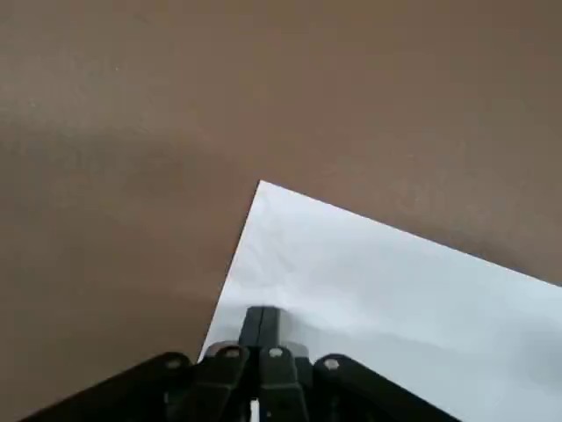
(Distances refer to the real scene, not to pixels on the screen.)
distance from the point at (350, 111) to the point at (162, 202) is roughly 3.6 in
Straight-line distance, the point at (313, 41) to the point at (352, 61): 0.7 in.
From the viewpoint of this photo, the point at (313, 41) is 5.8 in away.
